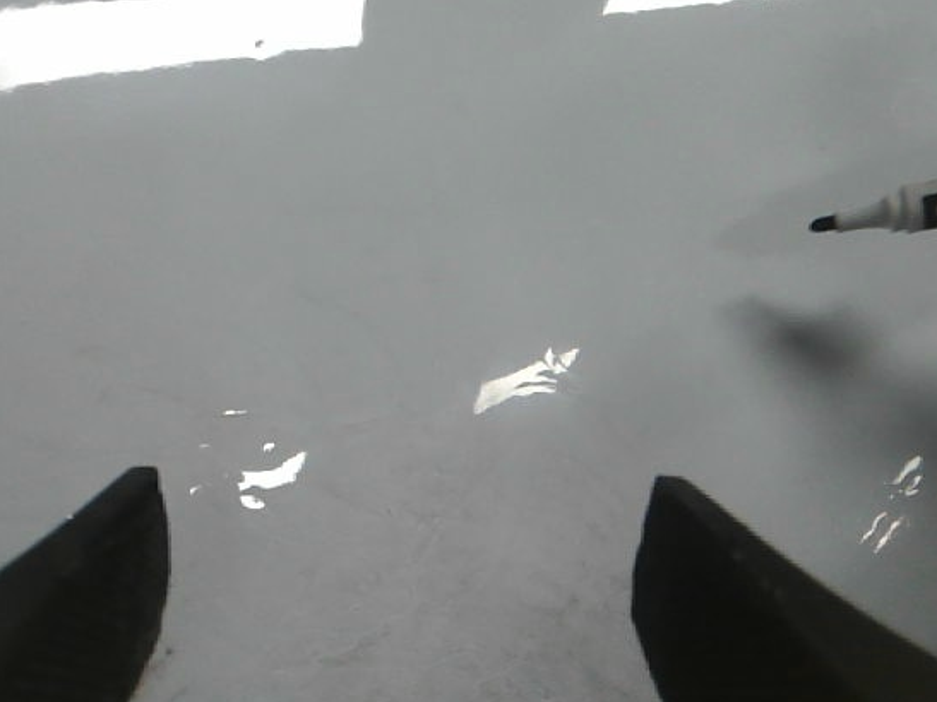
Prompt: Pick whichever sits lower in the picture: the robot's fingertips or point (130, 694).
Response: point (130, 694)

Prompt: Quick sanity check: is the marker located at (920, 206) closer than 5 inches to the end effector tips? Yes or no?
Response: no

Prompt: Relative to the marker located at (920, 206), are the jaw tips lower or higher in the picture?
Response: lower

